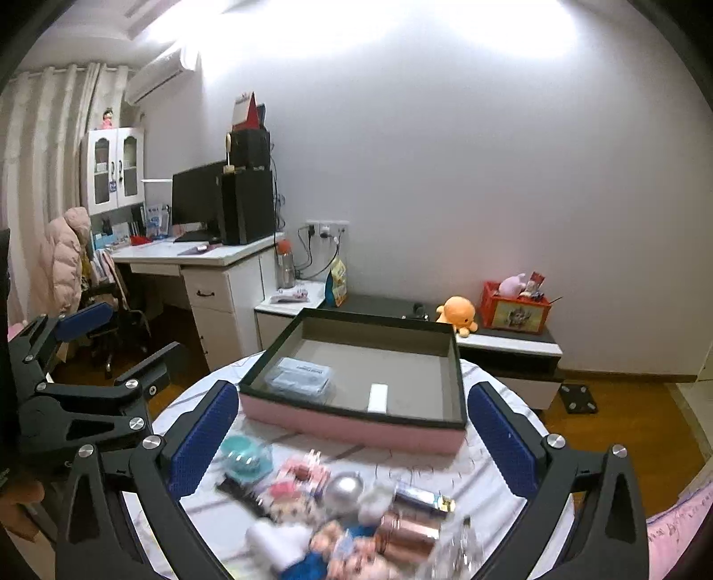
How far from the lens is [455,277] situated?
134.2 cm

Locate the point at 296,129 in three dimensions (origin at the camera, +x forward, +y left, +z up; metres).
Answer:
(1.243, 0.293, 0.954)

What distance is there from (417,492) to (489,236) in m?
1.278

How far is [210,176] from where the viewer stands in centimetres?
131.6

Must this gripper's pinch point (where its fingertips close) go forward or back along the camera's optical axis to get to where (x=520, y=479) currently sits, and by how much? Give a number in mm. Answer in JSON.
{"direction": "back", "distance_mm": 69}

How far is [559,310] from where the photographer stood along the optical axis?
4.005 feet

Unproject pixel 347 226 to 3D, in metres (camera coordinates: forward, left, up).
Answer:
(1.398, 0.014, 0.416)

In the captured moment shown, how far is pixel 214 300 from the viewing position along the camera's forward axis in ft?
3.756

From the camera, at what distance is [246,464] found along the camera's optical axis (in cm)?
24.0

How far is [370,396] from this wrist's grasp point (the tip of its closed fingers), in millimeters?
212

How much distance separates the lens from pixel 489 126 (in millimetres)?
984

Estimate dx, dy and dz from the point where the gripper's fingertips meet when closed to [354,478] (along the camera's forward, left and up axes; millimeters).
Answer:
(100, -3, -130)

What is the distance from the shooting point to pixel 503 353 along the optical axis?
1.023 m

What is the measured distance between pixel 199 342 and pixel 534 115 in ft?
8.138

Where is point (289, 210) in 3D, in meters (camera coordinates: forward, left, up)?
(1.449, 0.338, 0.535)

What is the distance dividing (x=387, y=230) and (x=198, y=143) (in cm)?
142.5

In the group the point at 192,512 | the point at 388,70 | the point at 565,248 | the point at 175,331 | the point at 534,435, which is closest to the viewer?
the point at 534,435

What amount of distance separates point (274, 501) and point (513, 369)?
1161 millimetres

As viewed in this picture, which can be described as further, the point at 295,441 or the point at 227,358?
the point at 227,358

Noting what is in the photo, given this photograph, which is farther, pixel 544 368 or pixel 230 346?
pixel 230 346

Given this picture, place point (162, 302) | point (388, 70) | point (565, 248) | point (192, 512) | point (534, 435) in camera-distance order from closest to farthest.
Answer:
point (534, 435)
point (192, 512)
point (388, 70)
point (565, 248)
point (162, 302)

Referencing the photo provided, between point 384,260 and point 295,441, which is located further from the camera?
point 384,260

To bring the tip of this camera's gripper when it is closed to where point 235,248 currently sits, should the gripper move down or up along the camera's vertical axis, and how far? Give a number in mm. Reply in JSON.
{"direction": "up", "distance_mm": 305}

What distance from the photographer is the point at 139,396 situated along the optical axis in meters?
0.098

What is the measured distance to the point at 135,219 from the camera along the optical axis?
70.77 inches

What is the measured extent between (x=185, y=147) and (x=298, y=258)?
4.068 feet

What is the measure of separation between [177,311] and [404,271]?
2.049 m
